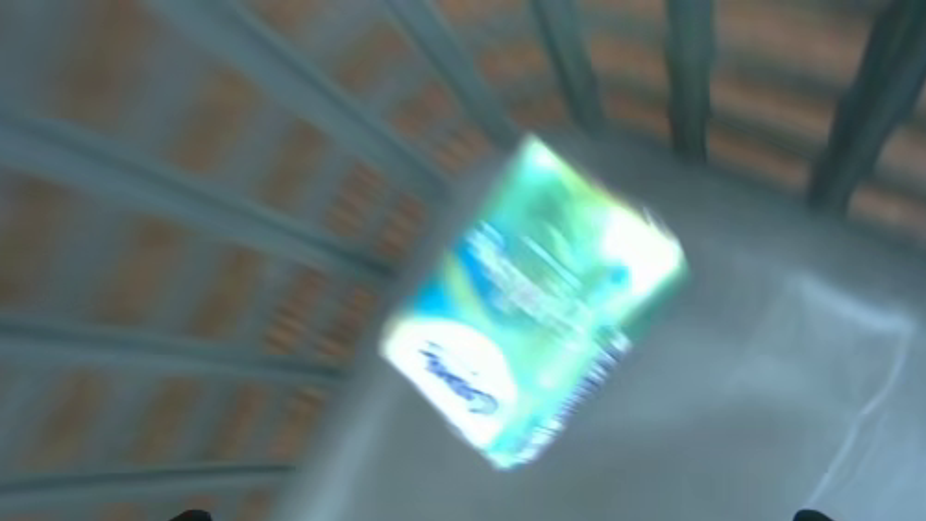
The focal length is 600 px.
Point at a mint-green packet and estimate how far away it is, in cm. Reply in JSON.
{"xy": [512, 331], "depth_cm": 16.7}
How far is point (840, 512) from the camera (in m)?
0.152
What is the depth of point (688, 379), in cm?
16.8
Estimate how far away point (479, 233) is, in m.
0.172
